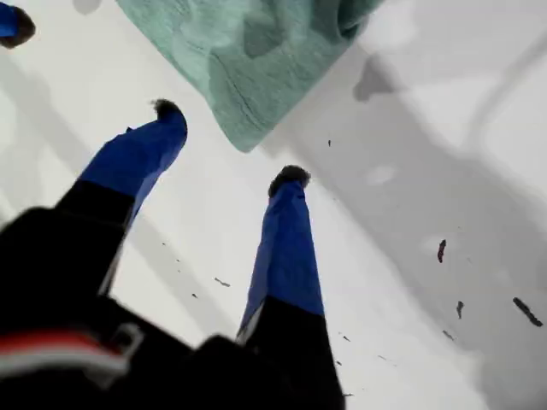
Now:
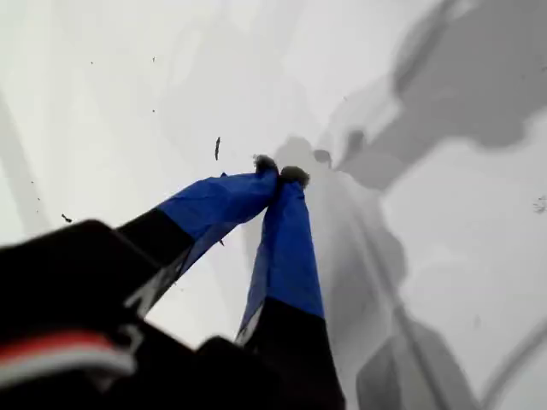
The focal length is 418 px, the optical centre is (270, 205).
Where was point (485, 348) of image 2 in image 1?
out of view
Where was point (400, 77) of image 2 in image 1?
out of view
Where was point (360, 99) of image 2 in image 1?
out of view
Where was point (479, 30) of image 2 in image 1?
out of view
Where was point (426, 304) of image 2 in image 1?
out of view
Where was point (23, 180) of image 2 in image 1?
[143, 247]
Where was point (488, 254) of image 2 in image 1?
out of view
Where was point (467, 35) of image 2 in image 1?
out of view
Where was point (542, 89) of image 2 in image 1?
out of view
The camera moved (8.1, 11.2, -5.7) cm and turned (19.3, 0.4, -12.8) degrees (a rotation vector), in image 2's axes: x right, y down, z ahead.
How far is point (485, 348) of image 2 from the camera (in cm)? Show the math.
In image 1: out of view, so can't triangulate
Depth by eye ≈ 14.7 cm
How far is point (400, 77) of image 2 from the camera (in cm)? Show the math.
In image 1: out of view, so can't triangulate
Depth by eye ≈ 14.9 cm
